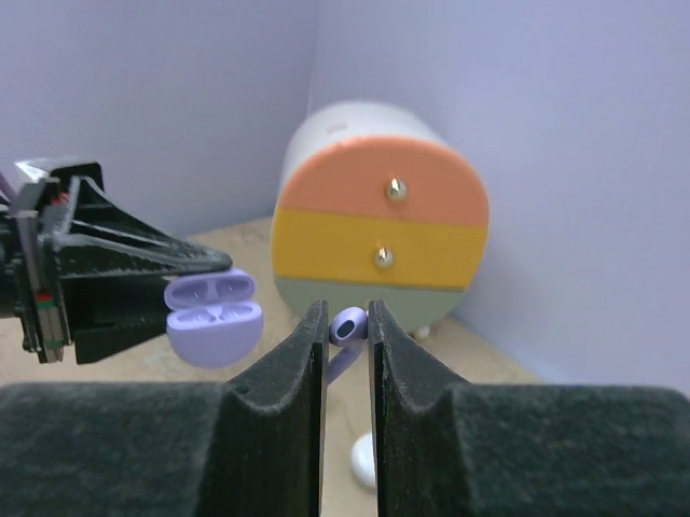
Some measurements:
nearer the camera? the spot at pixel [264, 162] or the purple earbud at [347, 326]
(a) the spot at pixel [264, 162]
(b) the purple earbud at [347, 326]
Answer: (b)
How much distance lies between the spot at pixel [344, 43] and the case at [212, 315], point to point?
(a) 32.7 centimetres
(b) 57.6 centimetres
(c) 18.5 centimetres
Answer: (b)
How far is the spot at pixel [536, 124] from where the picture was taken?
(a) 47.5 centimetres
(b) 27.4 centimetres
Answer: (a)
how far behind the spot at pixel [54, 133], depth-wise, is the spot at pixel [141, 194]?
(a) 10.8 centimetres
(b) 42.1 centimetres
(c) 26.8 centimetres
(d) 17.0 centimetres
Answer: (a)
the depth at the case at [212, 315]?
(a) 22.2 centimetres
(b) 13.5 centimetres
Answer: (a)
